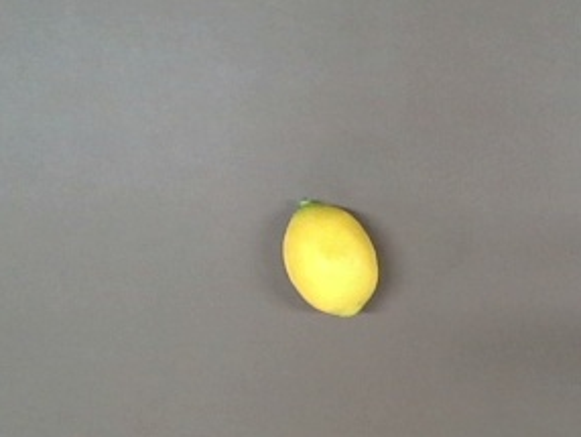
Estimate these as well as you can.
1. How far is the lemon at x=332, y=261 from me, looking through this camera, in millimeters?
It's roughly 579 mm from the lens.
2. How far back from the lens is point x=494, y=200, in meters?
Close to 0.611 m.
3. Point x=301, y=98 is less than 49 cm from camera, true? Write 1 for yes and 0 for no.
0
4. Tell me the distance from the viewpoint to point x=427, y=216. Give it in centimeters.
The depth is 61.8 cm.
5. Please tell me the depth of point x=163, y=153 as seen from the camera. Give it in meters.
It's roughly 0.637 m from the lens.
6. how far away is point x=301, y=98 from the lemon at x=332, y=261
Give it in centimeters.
13.4 cm
